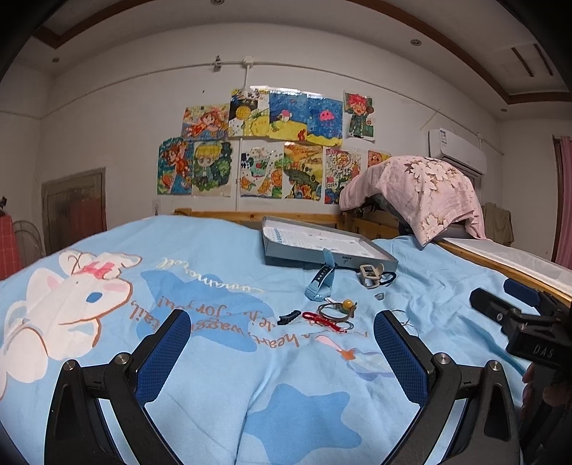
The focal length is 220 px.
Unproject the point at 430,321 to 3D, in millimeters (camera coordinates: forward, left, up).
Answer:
(294, -244, -120)

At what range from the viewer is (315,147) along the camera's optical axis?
130.4 centimetres

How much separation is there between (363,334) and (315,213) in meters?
1.189

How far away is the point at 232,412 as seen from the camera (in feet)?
0.458

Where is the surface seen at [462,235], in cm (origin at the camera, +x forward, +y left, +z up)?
(74.2, -79.4, 6.1)

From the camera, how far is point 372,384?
0.591 ft

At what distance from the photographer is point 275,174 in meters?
1.318

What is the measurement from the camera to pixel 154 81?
1.009 meters

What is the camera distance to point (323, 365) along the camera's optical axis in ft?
0.670

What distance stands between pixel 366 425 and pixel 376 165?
1030 mm

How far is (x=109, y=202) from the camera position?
3.894 feet

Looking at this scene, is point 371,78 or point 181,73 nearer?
point 181,73

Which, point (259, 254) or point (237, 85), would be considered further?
point (237, 85)

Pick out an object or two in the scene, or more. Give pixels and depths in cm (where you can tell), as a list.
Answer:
- white wall (114, 125): 104.4 cm
- brown door (73, 207)
- big bed (222, 357): 19.7 cm

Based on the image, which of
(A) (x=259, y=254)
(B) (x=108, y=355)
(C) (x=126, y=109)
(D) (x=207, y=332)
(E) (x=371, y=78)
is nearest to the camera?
(B) (x=108, y=355)

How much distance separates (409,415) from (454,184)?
88.0 cm

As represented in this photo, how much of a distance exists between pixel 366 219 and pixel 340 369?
3.759ft

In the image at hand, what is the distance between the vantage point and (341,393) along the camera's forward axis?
0.537 feet
